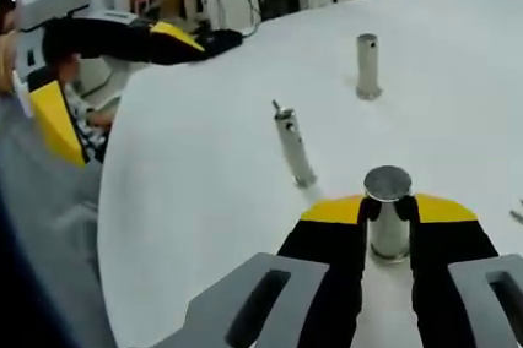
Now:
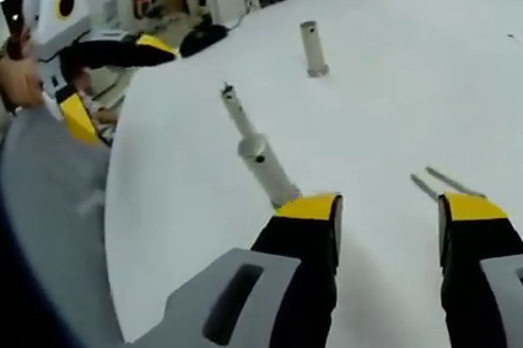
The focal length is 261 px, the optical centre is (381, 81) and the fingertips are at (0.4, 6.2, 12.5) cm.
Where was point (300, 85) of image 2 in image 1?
[351, 106]
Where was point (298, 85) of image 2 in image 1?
[349, 106]
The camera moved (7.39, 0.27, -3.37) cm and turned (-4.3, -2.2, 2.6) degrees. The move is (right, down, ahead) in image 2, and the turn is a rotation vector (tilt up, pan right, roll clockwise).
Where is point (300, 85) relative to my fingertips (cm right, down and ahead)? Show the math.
In image 1: (351, 106)
Lens distortion: small
With the camera's turn undone = (351, 106) rotated by (4.3, 2.2, -2.6) degrees = (362, 87)
Parallax in x = 362 - 300 = 62 px
Pixels from centre = 362 - 381 = -19 px
Depth = (focal length · move right - pixels from centre · move ahead) / parallax = (261 · 7.39 - (-19) · (-3.37)) / 62 = (1928.79 - 64.03) / 62 = 1864.76 / 62 = 30.1 cm
Right of the camera ≈ -9.8 cm
Down from the camera ≈ 0.4 cm
Offset = (right, down, depth) - fingertips = (-9.8, 0.4, 30.1) - (0.4, 6.2, 12.5) = (-10.2, -5.8, 17.6) cm
Would the fingertips close on that exact spot? no
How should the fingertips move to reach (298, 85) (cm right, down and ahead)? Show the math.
In image 1: (349, 106)
Lens distortion: small
With the camera's turn undone = (349, 106) rotated by (4.3, 2.2, -2.6) degrees = (360, 87)
Parallax in x = 360 - 298 = 62 px
Pixels from centre = 360 - 381 = -21 px
Depth = (focal length · move right - pixels from centre · move ahead) / parallax = (261 · 7.39 - (-21) · (-3.37)) / 62 = (1928.79 - 70.77) / 62 = 1858.02 / 62 = 30.0 cm
Right of the camera ≈ -9.9 cm
Down from the camera ≈ 0.4 cm
Offset = (right, down, depth) - fingertips = (-9.9, 0.4, 30.0) - (0.4, 6.2, 12.5) = (-10.3, -5.8, 17.5) cm
Would the fingertips close on that exact spot? no
